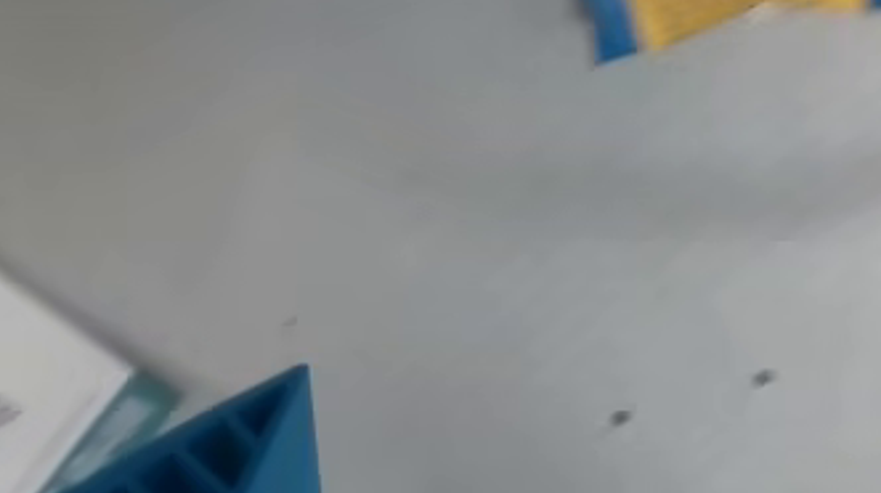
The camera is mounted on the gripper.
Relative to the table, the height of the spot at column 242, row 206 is 0 inches.
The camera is 14 inches above the table.
